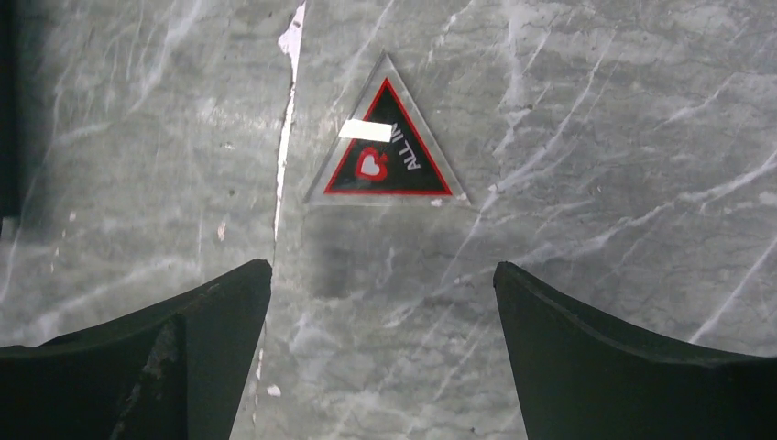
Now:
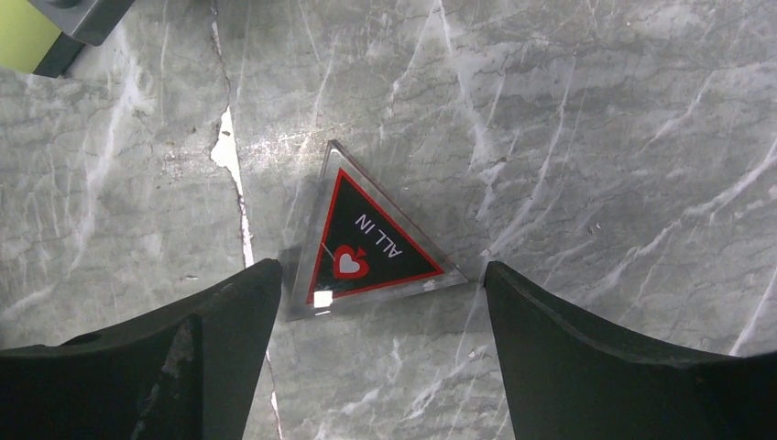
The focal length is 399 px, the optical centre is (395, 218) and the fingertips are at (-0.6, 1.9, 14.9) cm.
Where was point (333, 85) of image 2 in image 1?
[399, 5]
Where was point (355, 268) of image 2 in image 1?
[375, 170]
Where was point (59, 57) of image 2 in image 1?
out of view
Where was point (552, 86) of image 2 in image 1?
[589, 52]
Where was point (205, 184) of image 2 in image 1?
[266, 65]
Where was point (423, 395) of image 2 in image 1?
[403, 308]
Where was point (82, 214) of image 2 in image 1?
[153, 66]
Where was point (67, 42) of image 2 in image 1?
out of view
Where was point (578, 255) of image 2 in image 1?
[575, 211]
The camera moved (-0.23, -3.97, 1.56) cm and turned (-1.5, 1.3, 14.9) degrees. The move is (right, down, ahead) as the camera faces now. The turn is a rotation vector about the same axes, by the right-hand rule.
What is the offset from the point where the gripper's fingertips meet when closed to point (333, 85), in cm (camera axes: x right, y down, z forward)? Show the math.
In image 1: (399, 5)
Lens distortion: small
With the camera's turn undone = (399, 5) rotated by (1.5, -1.3, -14.9) degrees = (333, -1)
Shift in y = -1 − 85 = -86 px
Pixels from centre = -1 − 218 = -219 px
Depth = (focal length × move down − pixels from centre × move ahead) ÷ shift = (399 × (-3.97) − (-219) × 1.56) ÷ (-86) = (-1584.03 − (-341.64)) ÷ (-86) = -1242.39 ÷ (-86) = 14.4 cm
Right of the camera = (x − centre x) × depth ÷ focal length = (333 − 395) × 14.4 ÷ 399 = -2.2 cm
Down from the camera = (y − centre y) × depth ÷ focal length = (85 − 218) × 14.4 ÷ 399 = -4.8 cm
Offset = (right, down, depth) − fingertips = (-2.2, -4.8, 14.4) − (-0.6, 1.9, 14.9) = (-1.6, -6.7, -0.5) cm
If I closed now, would that point be between the fingertips? no
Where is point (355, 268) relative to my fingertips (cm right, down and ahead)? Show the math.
In image 1: (375, 170)
Lens distortion: small
With the camera's turn undone = (375, 170) rotated by (1.5, -1.3, -14.9) degrees = (353, 167)
Shift in y = 167 − 268 = -101 px
Pixels from centre = 167 − 218 = -51 px
Depth = (focal length × move down − pixels from centre × move ahead) ÷ shift = (399 × (-3.97) − (-51) × 1.56) ÷ (-101) = (-1584.03 − (-79.56)) ÷ (-101) = -1504.47 ÷ (-101) = 14.9 cm
Right of the camera = (x − centre x) × depth ÷ focal length = (355 − 395) × 14.9 ÷ 399 = -1.5 cm
Down from the camera = (y − centre y) × depth ÷ focal length = (268 − 218) × 14.9 ÷ 399 = 1.9 cm
Offset = (right, down, depth) − fingertips = (-1.5, 1.9, 14.9) − (-0.6, 1.9, 14.9) = (-0.9, 0.0, 0.0) cm
If I closed now, would that point be between the fingertips? yes
